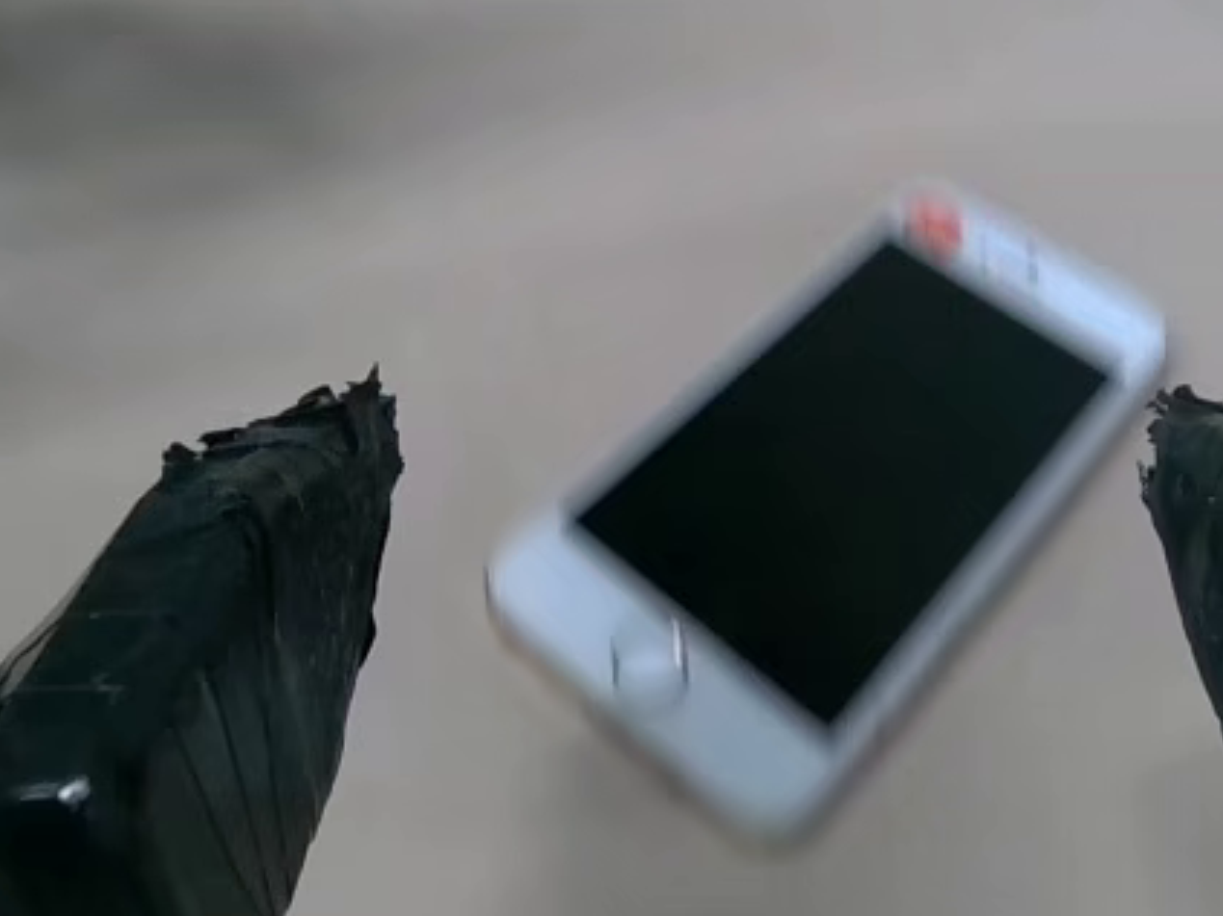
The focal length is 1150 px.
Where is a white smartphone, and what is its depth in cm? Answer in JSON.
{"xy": [677, 590], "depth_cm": 15.7}
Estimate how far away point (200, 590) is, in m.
0.07
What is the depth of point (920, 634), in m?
0.15
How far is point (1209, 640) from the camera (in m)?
0.09
